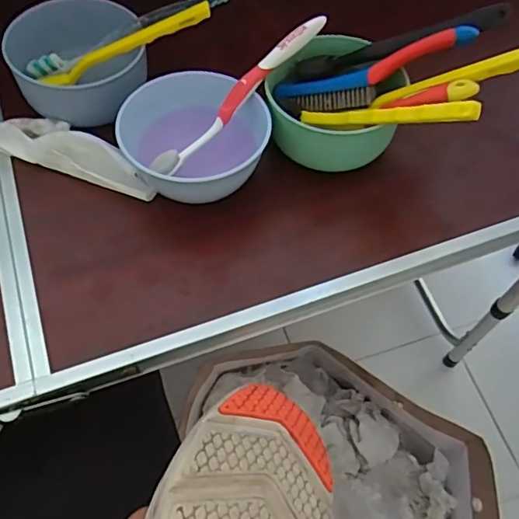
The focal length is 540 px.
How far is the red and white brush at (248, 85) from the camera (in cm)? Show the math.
Edge pixels: (157, 173), (325, 15)
Actual span across the line of sight ≈ 17.8 cm
Apparent span = √((325 − 157)² + (173 − 15)²) = 231 px
Depth = focal length × actual span / apparent span = 540 × 17.8 / 231 = 41.6 cm
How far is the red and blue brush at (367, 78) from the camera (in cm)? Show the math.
Edge pixels: (276, 100), (479, 33)
Actual span across the line of sight ≈ 16.6 cm
Apparent span = √((479 − 276)² + (100 − 33)²) = 214 px
Depth = focal length × actual span / apparent span = 540 × 16.6 / 214 = 41.9 cm
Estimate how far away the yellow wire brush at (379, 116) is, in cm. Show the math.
Edge pixels: (301, 121), (481, 110)
Actual span across the line of sight ≈ 12.9 cm
Apparent span = √((481 − 301)² + (121 − 110)²) = 180 px
Depth = focal length × actual span / apparent span = 540 × 12.9 / 180 = 38.7 cm
